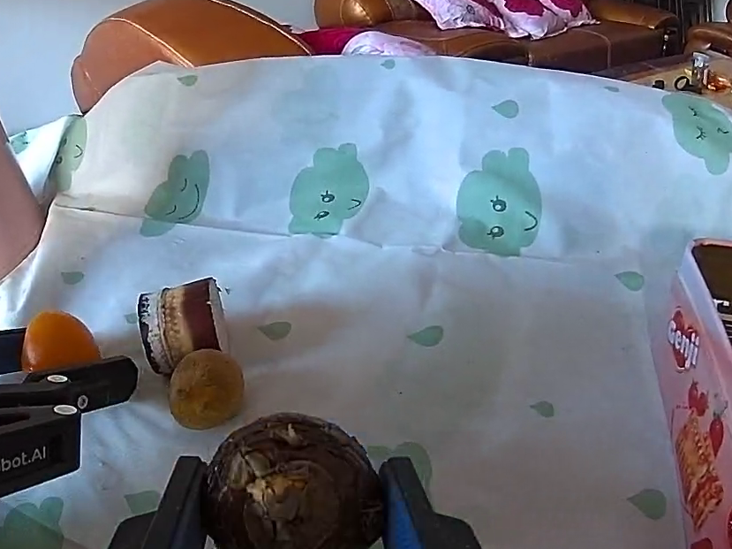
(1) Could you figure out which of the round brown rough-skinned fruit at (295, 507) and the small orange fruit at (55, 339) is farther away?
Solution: the small orange fruit
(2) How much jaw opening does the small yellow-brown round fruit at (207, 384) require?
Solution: 1 inch
